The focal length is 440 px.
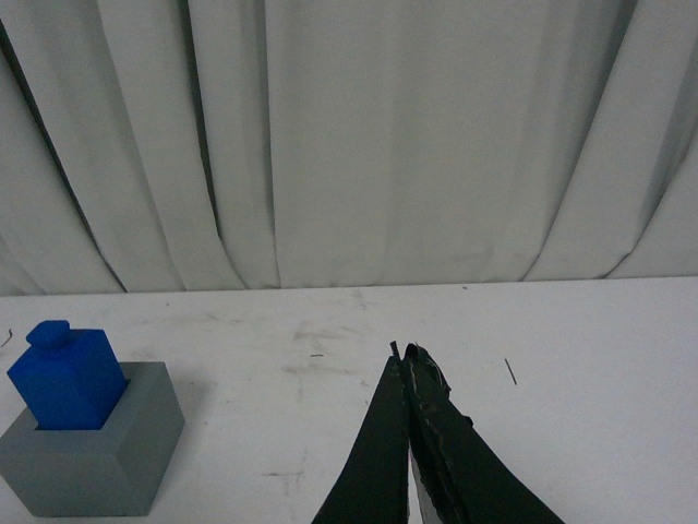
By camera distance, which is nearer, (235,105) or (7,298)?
(235,105)

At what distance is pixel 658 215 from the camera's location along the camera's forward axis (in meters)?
0.521

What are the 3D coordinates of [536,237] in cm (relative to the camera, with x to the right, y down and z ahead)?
(23.4, -3.7, 54.3)

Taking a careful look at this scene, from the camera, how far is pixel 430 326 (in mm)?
524

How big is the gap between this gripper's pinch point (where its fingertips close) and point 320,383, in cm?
36.6

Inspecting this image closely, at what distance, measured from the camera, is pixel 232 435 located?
1.304ft

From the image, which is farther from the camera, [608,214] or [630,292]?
[630,292]

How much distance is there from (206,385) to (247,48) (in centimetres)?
33.4

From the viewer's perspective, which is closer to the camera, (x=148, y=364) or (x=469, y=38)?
(x=148, y=364)

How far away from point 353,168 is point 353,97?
76mm

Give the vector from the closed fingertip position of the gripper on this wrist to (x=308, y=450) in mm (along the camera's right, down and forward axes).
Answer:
(-44, 139, 282)

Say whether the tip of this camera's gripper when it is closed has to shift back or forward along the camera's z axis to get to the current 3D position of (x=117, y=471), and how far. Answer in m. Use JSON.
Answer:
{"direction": "forward", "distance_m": 0.202}

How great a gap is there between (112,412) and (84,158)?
10.91 inches

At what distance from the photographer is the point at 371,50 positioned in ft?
1.341

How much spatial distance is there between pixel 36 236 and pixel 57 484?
0.326 m

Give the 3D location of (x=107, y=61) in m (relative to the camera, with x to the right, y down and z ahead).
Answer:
(-0.230, -0.195, 0.409)

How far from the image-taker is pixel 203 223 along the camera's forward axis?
50.0 cm

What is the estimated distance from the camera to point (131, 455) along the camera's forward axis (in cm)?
31.3

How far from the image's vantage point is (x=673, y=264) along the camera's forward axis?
0.587m

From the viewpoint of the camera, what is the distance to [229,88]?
414 millimetres

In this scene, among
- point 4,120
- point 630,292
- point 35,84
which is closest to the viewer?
point 35,84

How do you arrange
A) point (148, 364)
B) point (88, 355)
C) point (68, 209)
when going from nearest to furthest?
point (88, 355), point (148, 364), point (68, 209)

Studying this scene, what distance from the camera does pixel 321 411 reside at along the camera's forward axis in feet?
1.377

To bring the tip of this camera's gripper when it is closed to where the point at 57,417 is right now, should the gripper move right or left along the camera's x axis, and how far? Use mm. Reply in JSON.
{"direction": "left", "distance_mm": 214}

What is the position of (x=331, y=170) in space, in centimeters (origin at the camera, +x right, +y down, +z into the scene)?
(-2.0, -10.6, 47.7)

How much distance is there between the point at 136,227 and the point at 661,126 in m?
0.598

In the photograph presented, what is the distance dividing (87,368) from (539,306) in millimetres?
497
